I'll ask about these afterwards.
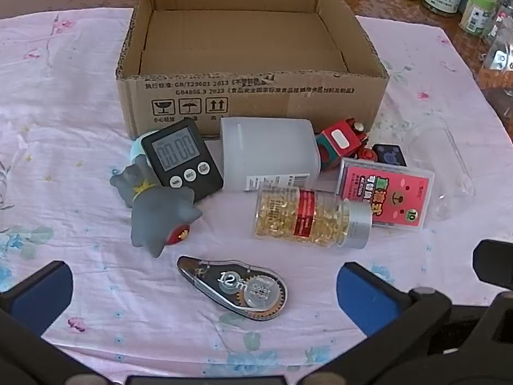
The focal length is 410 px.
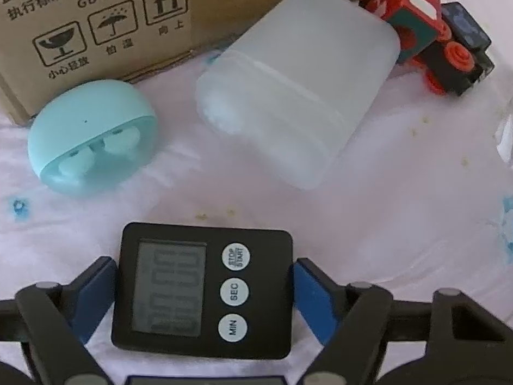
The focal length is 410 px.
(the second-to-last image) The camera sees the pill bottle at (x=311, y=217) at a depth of 291 millimetres.
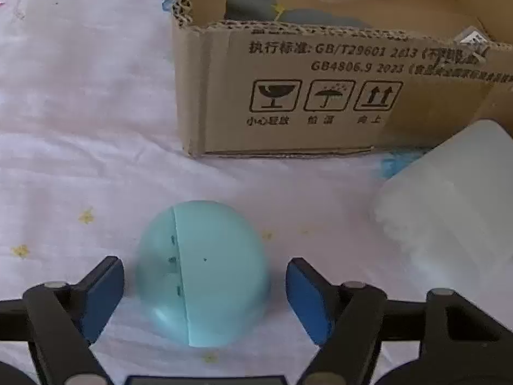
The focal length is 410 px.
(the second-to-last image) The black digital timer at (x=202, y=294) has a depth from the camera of 143 millimetres.
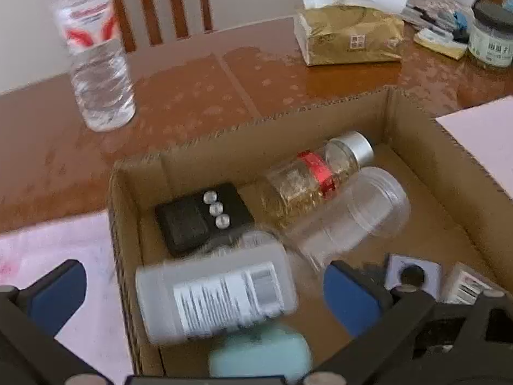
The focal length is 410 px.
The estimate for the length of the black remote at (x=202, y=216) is 68 millimetres.
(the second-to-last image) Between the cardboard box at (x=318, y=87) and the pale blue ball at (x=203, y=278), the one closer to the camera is the pale blue ball.
